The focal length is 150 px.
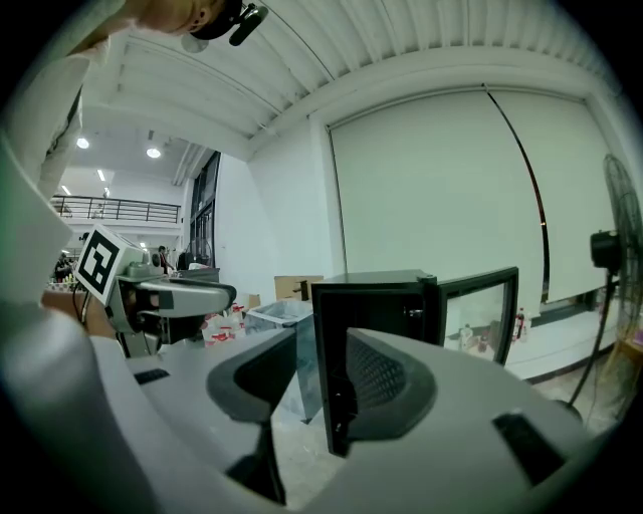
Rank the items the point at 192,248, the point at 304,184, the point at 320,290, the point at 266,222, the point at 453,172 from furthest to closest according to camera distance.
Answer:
the point at 192,248 > the point at 266,222 > the point at 304,184 > the point at 453,172 > the point at 320,290

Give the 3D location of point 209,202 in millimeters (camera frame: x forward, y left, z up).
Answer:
(3158, 2759, 1228)

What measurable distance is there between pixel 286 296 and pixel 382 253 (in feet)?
3.085

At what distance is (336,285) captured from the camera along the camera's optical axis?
18.50 inches

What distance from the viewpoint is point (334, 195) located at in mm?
1312

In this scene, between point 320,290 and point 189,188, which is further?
point 189,188

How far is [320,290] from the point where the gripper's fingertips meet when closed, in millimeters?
393

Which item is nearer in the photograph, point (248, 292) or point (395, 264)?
point (395, 264)

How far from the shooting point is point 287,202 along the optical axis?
1436mm

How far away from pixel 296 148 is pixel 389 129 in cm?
93.1

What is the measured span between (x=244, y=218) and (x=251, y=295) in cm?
99.8

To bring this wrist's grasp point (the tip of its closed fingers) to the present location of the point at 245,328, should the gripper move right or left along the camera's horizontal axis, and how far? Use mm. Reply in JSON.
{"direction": "left", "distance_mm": 534}

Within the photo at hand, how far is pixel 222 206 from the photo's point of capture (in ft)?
7.358

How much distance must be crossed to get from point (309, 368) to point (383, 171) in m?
1.561

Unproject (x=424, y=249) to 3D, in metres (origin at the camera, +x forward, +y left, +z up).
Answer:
(1.010, -0.778, 0.017)

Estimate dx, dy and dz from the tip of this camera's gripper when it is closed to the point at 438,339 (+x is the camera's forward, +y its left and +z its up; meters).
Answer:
(0.162, -0.279, -0.151)

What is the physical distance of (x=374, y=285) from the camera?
1.345 feet

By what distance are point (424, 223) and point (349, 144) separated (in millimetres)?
1035

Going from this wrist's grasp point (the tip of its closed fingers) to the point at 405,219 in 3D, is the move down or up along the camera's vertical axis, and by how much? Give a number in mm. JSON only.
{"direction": "up", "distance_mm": 306}

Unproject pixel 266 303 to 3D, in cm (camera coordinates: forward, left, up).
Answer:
(160.0, 61.0, -58.5)

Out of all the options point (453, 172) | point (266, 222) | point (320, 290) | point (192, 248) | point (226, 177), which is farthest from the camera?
point (192, 248)

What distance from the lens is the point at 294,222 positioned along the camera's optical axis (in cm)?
138.5

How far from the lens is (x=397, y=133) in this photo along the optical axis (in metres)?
1.054

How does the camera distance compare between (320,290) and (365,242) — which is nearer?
(320,290)

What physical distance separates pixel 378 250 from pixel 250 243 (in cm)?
144.7

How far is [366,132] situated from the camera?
3.950 feet

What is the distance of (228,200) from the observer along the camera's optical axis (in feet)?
6.972
